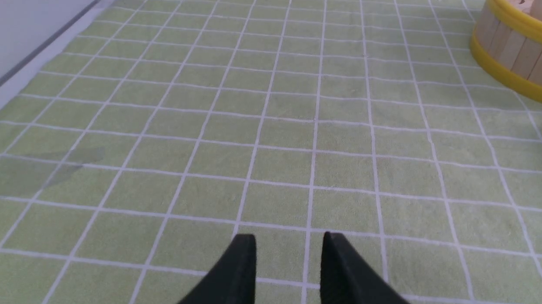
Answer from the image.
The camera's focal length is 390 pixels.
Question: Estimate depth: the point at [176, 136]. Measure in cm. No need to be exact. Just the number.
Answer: 33

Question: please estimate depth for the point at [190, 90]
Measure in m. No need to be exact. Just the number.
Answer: 0.38

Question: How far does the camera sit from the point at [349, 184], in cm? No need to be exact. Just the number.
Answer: 29

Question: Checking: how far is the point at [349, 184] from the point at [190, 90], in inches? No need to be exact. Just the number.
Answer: 7

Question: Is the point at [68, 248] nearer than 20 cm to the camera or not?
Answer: no

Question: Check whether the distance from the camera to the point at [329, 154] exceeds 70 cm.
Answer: no

